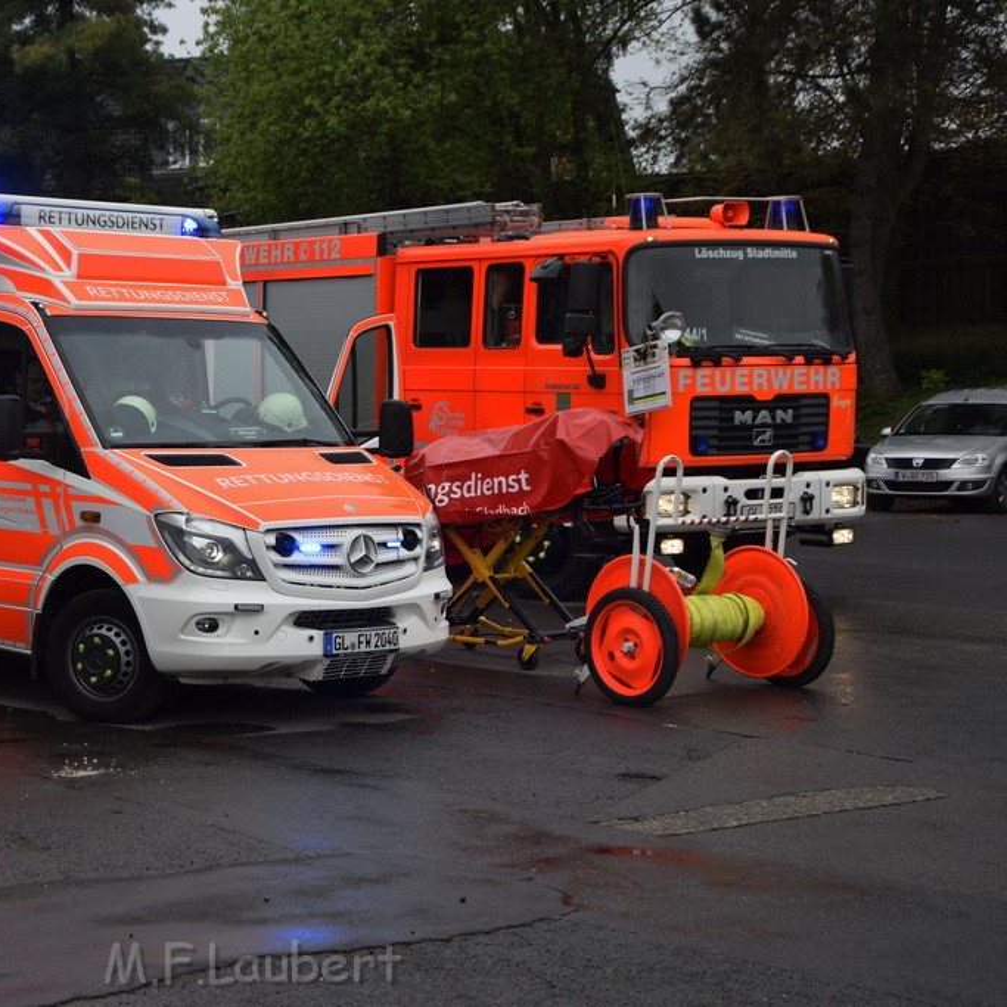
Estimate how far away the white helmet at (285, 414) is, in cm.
1135.2
